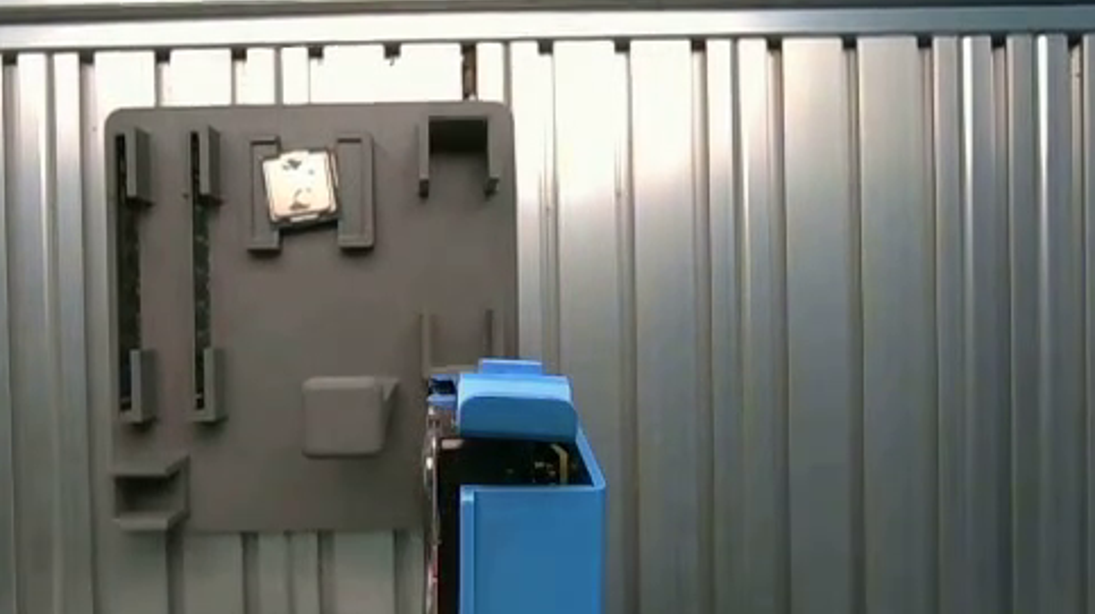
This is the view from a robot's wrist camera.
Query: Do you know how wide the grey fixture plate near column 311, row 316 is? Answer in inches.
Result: 7.9
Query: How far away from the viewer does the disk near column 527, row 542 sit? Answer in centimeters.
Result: 11.8
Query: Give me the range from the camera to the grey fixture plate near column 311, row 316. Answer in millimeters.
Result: 456
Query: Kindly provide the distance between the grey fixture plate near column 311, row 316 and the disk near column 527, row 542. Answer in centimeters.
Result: 35.0
